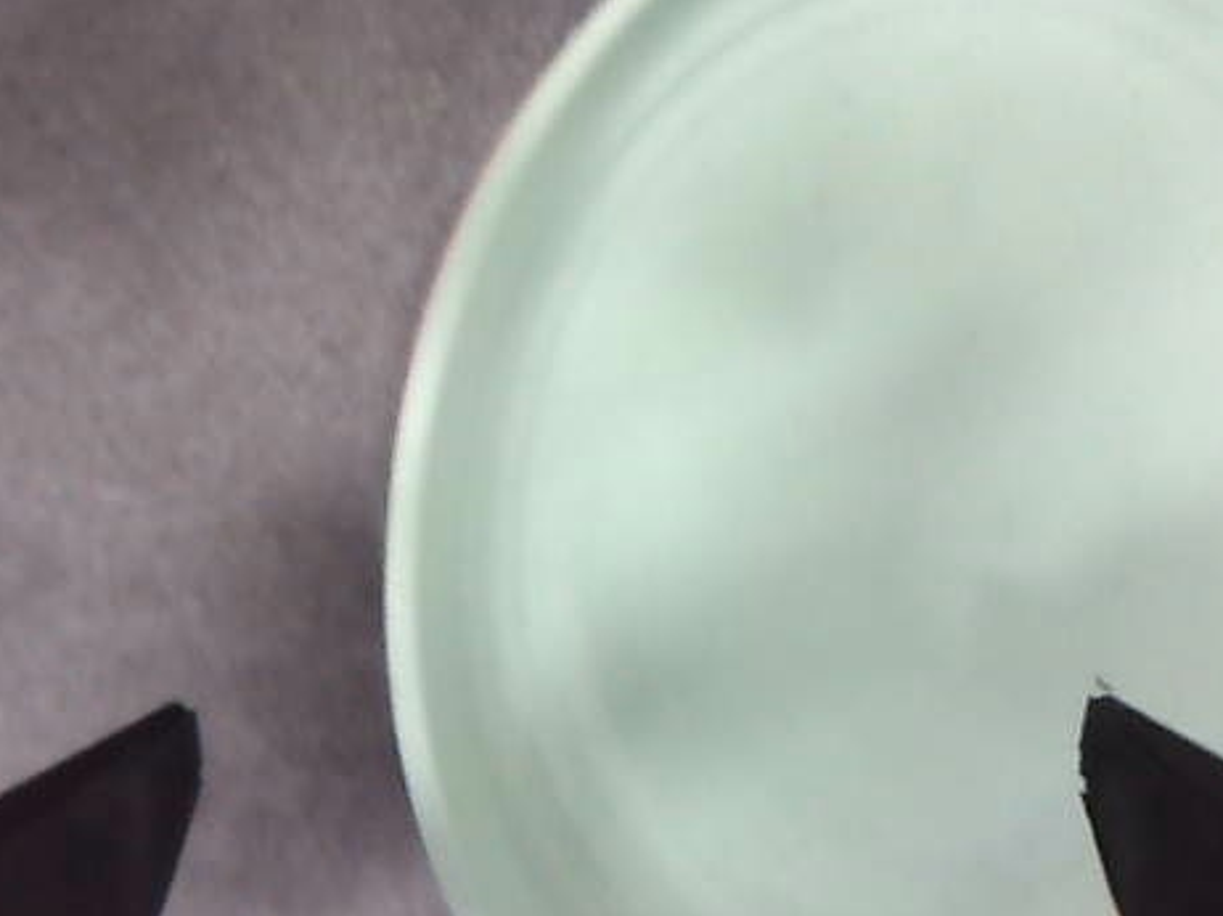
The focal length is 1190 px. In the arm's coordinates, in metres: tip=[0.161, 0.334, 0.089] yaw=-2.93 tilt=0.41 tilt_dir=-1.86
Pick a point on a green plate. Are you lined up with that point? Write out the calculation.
Green plate: at (933, 430)
Where the gripper would land: (564, 644)
Error right in the picture ~ 0.063 m
Error up in the picture ~ 0.033 m
Picture right, in the arm's axes = (cos(yaw), sin(yaw)) = (cos(-2.93), sin(-2.93)) = (-0.978, -0.210)
Picture up, in the arm's axes = (-sin(yaw), cos(yaw)) = (0.210, -0.978)
Move = error right * picture right + error up * picture up = 0.063 * (-0.978, -0.210) + 0.033 * (0.210, -0.978) = (-0.055, -0.046) m
New position = tip + move = (0.161, 0.334) + (-0.055, -0.046) = (0.106, 0.288) m
Length of the move = sqrt((-0.055)**2 + (-0.046)**2) = 0.072 m
Lined up (within 0.02 m)? 0.072 >= 0.02, so no
